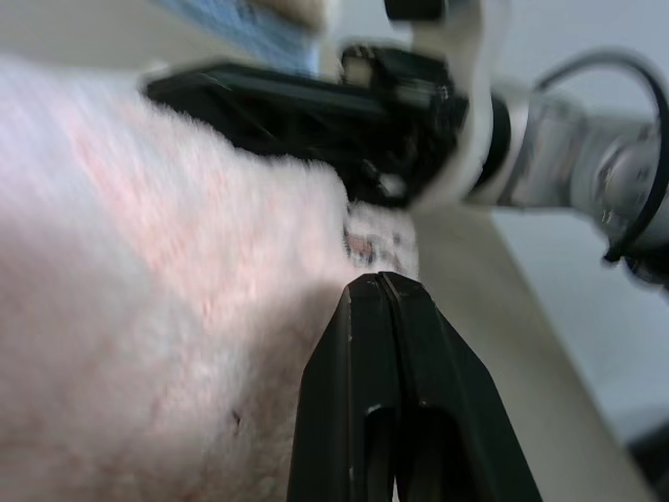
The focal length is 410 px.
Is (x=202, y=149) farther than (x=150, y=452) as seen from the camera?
Yes

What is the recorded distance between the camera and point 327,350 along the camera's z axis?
6.7cm

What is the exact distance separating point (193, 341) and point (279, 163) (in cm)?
6.6

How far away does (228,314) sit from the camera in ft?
0.272

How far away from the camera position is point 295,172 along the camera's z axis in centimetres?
12.5

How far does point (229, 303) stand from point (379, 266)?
53 millimetres

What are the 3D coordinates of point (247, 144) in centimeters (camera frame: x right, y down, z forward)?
(-2.6, -3.3, 12.5)

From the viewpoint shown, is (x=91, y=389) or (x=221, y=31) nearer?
(x=91, y=389)

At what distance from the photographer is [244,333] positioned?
0.083 meters

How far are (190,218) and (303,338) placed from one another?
0.117 feet

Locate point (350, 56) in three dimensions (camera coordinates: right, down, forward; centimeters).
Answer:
(0.6, -7.2, 15.1)

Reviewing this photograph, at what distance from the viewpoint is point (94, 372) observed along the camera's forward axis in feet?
0.207

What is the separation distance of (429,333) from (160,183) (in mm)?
62

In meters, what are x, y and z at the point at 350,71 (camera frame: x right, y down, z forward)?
(0.006, -0.067, 0.152)

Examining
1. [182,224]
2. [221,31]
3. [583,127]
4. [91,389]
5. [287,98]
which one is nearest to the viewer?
[91,389]

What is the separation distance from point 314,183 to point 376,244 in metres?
0.028

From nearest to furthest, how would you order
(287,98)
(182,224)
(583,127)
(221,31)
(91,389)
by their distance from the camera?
1. (91,389)
2. (182,224)
3. (287,98)
4. (583,127)
5. (221,31)

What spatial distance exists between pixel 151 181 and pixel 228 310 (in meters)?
0.031

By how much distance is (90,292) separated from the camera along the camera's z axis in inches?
2.58

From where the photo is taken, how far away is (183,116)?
10.8 cm

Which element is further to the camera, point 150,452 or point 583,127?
point 583,127

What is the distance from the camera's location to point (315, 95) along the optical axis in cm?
12.2

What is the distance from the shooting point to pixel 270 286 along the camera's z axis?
0.094 meters
